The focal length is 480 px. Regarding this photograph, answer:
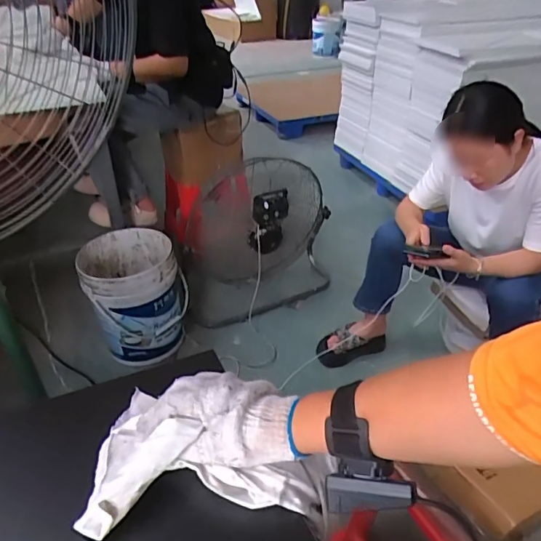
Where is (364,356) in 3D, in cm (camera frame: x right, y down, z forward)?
(34.2, 31.3, 176.1)

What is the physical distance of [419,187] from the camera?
4.842ft

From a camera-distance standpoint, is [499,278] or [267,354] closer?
[499,278]

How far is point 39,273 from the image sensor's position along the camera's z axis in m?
1.882

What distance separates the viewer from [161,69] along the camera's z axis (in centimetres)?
174.1

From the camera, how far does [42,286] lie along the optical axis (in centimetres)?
189.9

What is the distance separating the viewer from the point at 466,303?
1.685 meters

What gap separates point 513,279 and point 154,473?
1.141 m

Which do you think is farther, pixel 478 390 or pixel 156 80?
pixel 156 80

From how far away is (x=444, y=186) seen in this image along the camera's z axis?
4.804 feet

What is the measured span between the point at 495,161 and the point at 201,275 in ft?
3.765

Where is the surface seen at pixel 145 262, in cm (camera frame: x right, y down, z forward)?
(-48.3, -3.2, 187.8)

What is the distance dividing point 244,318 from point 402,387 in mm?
1740

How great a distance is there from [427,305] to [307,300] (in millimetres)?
555

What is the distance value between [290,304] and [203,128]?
2.785 feet

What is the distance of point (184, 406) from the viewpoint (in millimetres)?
429

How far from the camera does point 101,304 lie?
1576mm

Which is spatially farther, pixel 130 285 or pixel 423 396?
pixel 130 285

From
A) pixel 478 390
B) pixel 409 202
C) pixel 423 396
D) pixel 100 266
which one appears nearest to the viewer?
pixel 478 390

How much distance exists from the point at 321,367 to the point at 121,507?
136.4 centimetres

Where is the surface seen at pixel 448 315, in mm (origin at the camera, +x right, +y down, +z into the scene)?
(643, 164, 1753)

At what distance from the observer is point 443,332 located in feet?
5.859

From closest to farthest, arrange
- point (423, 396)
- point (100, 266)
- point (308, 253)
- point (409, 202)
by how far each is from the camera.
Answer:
point (423, 396) → point (409, 202) → point (100, 266) → point (308, 253)
